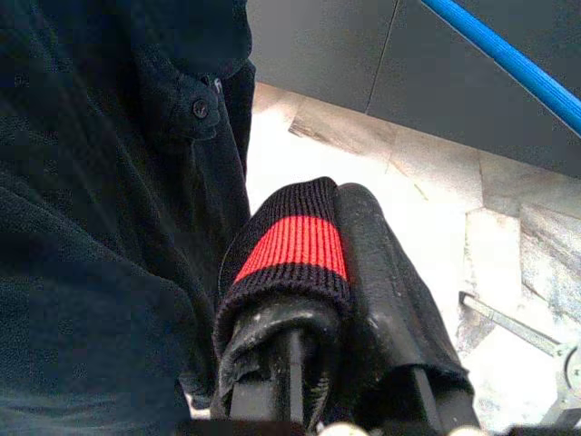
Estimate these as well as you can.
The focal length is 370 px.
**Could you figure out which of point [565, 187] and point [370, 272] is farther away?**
point [565, 187]

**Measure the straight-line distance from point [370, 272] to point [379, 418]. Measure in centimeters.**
3.0

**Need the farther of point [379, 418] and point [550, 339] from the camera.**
point [550, 339]

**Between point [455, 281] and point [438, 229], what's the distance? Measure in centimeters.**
13.6

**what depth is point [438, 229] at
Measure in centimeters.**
90.5

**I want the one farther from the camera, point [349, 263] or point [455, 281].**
point [455, 281]

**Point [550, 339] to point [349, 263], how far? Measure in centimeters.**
67.9

